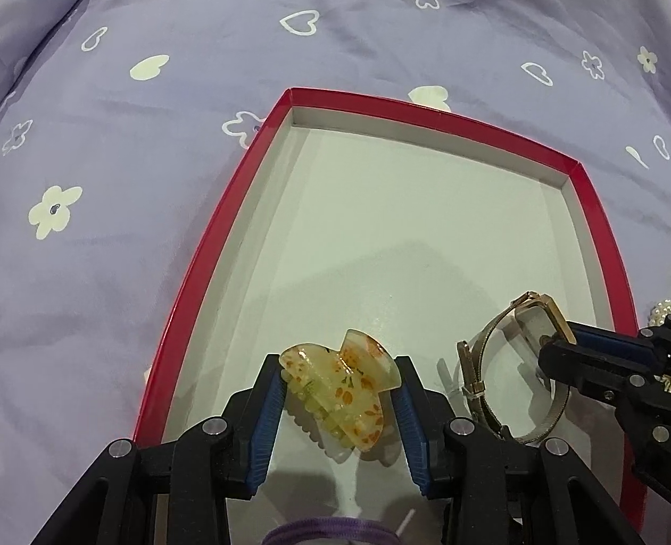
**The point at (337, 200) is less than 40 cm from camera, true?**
Yep.

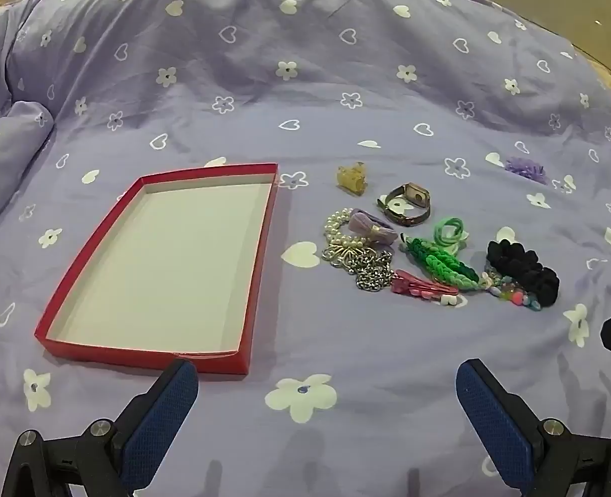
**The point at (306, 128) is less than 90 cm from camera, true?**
Yep.

